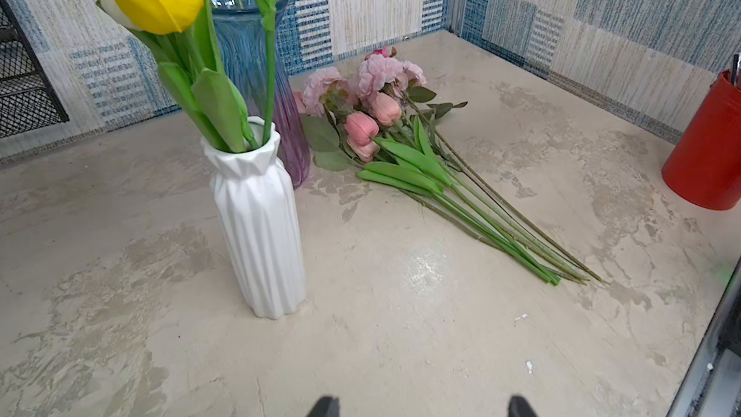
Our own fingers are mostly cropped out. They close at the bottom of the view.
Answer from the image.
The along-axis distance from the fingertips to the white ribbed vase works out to 0.193m.
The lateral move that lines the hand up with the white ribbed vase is 0.127m to the left.
